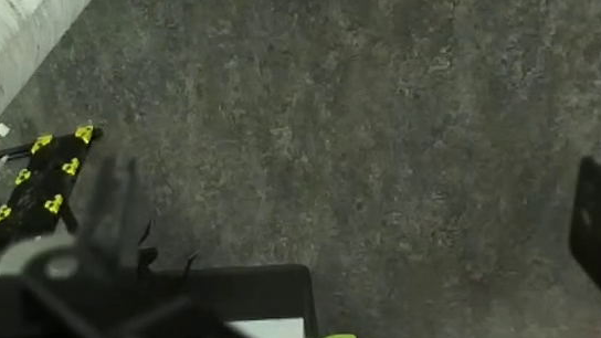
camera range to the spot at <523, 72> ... 1.7 m.
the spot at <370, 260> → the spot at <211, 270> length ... 0.4 m.
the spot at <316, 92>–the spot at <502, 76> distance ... 0.4 m.
